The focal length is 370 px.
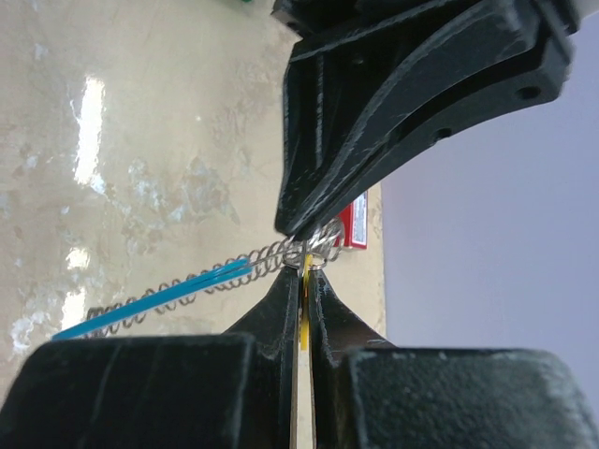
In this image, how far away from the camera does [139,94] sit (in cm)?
48.6

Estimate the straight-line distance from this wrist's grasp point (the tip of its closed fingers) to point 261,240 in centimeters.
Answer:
44.9

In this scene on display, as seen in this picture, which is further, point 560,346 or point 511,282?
point 511,282

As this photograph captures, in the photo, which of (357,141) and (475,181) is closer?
(357,141)

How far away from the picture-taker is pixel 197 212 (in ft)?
1.71

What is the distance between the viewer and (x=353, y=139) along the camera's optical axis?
0.14 metres

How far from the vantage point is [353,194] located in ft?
0.53

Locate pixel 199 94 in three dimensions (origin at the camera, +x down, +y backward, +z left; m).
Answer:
(-0.203, -0.546, 0.160)

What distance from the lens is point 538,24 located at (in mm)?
110

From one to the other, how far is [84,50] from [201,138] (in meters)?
0.17

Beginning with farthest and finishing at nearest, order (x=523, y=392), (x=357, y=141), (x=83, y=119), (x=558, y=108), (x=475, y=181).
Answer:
1. (x=475, y=181)
2. (x=558, y=108)
3. (x=83, y=119)
4. (x=357, y=141)
5. (x=523, y=392)

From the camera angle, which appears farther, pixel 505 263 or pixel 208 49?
pixel 505 263

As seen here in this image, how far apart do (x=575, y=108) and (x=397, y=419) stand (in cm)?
71.2

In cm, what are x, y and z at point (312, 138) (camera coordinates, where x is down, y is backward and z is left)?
(-4.1, -16.6, -0.2)

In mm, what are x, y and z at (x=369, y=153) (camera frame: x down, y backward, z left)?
(-31, -150, -25)

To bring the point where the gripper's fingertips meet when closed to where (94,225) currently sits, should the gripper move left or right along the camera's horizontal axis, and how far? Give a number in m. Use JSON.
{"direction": "left", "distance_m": 0.250}

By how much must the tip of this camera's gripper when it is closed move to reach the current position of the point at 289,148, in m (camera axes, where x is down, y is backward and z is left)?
(-0.056, -0.024, 0.007)

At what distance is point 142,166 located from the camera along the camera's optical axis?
47.9cm

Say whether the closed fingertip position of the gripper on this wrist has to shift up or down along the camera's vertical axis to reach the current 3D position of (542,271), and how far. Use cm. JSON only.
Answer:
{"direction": "down", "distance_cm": 4.9}

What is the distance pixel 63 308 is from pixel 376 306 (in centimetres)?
55.7

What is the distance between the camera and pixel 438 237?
28.33 inches

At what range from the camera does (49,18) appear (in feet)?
1.39

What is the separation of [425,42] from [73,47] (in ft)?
1.59

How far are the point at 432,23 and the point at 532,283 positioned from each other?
59.8 centimetres

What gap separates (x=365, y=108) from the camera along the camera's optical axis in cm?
13.5

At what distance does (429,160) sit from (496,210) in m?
0.17

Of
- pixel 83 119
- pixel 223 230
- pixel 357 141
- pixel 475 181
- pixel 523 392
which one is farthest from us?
pixel 475 181
